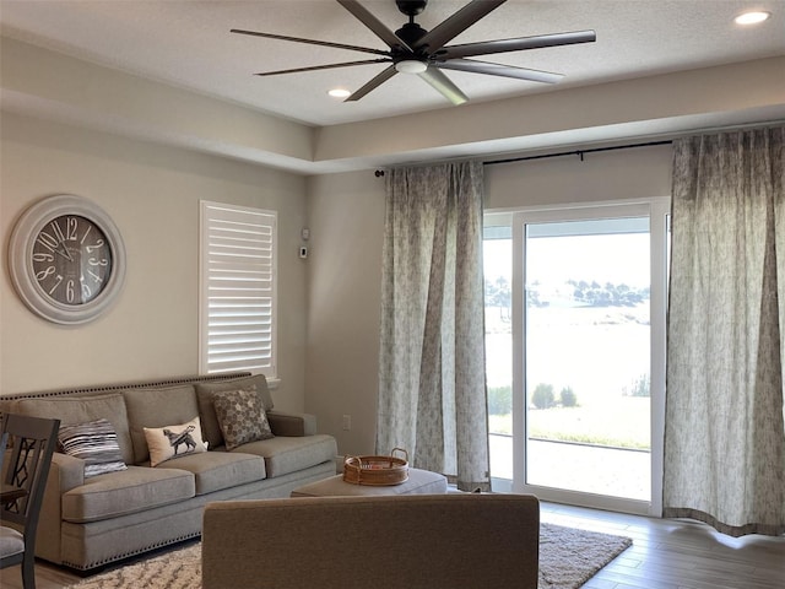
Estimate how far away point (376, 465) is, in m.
4.129
